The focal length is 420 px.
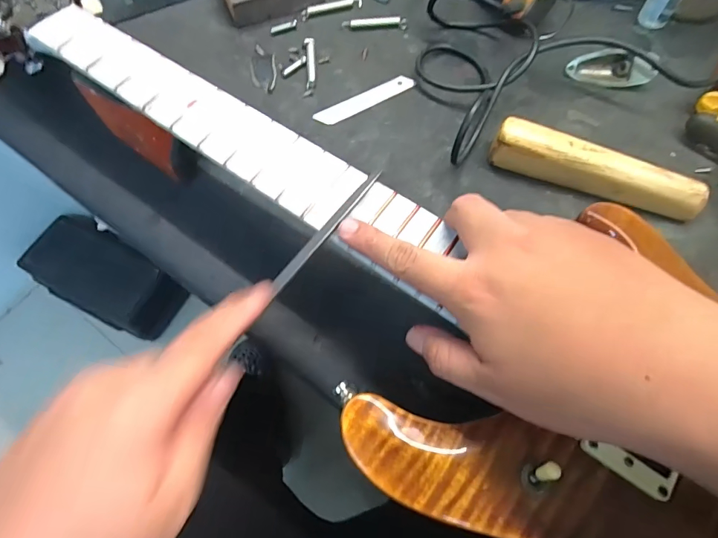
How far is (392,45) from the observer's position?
43.4 cm

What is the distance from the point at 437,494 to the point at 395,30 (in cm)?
43.0

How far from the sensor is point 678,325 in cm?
16.8

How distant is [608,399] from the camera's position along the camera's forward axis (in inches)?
6.68

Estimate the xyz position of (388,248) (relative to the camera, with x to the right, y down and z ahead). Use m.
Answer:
(0.017, -0.012, 0.240)

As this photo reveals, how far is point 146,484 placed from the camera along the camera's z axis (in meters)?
0.178

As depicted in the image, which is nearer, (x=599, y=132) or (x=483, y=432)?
(x=483, y=432)

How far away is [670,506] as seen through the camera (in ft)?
0.701

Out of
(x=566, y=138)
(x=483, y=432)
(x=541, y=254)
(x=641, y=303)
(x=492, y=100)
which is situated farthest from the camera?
(x=492, y=100)

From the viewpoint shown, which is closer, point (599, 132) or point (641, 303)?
point (641, 303)

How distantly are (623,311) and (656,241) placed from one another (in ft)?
0.468

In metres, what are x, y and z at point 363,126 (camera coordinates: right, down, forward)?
(0.005, -0.133, 0.393)

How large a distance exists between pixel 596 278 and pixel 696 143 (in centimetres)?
30.1

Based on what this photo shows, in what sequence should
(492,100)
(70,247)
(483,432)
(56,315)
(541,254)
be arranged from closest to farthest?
(541,254), (483,432), (492,100), (70,247), (56,315)

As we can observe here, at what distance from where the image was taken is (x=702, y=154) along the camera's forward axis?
0.381 meters

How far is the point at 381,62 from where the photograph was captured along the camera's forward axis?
0.425 metres

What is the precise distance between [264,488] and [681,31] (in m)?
0.693

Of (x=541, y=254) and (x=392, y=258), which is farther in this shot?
(x=392, y=258)

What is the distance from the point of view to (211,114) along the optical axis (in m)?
0.303

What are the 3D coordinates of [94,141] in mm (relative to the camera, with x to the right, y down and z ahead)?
(-227, -109, 360)

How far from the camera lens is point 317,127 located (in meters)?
0.390

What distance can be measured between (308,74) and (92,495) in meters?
0.377

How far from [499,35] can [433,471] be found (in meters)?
0.424
